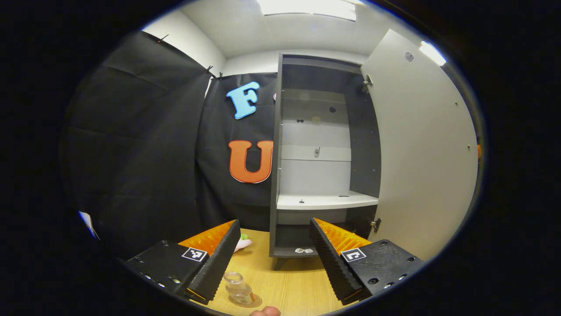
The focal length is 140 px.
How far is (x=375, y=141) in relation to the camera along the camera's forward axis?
0.39 meters

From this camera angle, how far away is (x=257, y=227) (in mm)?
746

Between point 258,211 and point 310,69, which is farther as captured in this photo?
point 258,211

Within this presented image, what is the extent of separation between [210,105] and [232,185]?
2.167 feet

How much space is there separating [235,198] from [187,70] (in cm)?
105.5

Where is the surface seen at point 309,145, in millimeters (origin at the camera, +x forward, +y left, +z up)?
(605, -136, 65)

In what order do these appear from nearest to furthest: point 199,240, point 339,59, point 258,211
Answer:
point 199,240 → point 339,59 → point 258,211

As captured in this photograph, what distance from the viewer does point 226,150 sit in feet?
2.69

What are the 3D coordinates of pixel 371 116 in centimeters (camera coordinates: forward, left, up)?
(40.1, -33.2, 17.2)

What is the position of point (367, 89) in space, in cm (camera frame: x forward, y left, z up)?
(38.9, -33.4, 29.3)

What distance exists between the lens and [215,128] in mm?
842

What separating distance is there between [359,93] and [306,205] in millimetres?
540

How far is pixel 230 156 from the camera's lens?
2.665ft

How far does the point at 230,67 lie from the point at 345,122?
1684 mm

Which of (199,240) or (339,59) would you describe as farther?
(339,59)

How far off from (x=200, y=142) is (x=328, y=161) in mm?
789

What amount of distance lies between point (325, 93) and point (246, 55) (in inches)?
62.76

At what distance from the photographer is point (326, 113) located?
2.036ft

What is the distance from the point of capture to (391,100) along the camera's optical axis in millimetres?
276

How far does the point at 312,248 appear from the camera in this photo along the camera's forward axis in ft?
1.19

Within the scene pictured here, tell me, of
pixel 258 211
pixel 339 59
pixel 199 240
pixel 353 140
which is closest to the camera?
pixel 199 240

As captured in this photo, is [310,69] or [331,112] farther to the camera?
[331,112]

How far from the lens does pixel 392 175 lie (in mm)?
288
